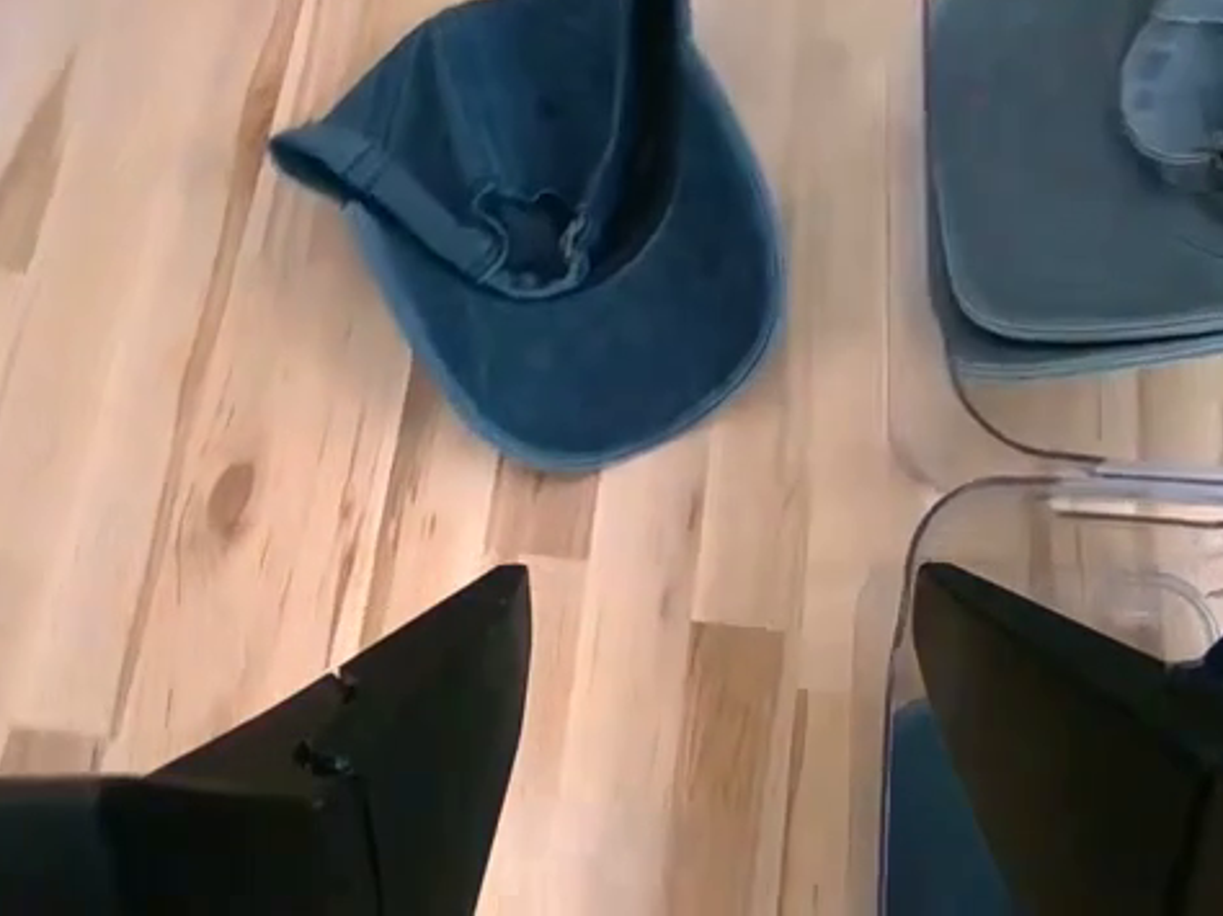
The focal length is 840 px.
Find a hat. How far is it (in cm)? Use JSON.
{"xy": [530, 158], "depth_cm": 37.4}
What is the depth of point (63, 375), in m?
0.37
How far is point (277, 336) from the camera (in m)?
0.37
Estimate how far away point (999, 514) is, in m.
0.35
